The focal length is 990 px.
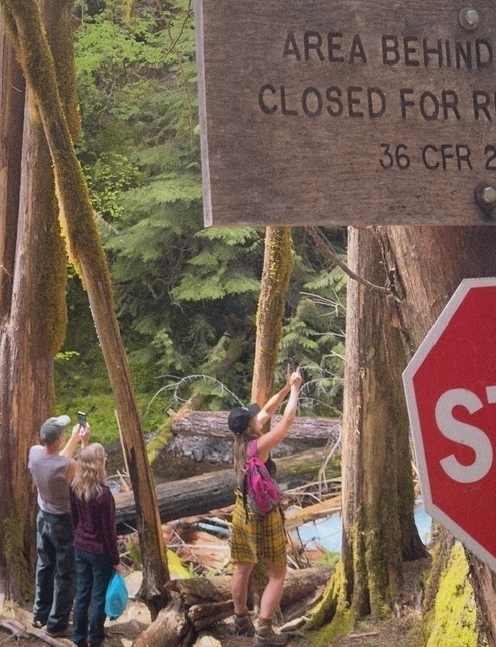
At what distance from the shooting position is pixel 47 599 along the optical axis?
5.27 m

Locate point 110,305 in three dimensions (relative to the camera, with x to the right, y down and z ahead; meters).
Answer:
(-0.72, -0.09, 5.26)

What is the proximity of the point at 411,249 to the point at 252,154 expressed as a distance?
0.40 m

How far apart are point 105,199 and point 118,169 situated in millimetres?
275

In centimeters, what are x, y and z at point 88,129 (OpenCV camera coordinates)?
(-136, -167, 862)

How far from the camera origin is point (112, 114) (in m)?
8.56

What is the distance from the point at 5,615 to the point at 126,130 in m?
4.51

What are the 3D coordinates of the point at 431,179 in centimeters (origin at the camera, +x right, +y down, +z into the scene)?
(27, -21, 143)

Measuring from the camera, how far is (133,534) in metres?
7.00

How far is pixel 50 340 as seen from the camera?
573 centimetres

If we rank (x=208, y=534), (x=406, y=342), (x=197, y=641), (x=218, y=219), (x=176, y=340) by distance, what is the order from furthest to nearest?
(x=176, y=340) → (x=208, y=534) → (x=197, y=641) → (x=406, y=342) → (x=218, y=219)

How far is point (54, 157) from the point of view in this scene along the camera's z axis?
16.9ft

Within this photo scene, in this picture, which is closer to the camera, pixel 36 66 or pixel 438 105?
pixel 438 105

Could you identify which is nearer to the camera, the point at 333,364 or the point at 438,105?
the point at 438,105

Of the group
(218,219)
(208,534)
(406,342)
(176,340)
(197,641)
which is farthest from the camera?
(176,340)

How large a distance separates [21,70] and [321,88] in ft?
14.7

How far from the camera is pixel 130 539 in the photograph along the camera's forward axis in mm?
6894

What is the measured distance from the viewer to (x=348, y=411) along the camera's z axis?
4999 mm

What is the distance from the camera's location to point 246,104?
1367 mm

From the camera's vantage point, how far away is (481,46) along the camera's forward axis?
147 centimetres

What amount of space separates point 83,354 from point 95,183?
5.39 ft

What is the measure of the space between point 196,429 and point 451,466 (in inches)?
263

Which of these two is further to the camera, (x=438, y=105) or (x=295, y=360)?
(x=295, y=360)
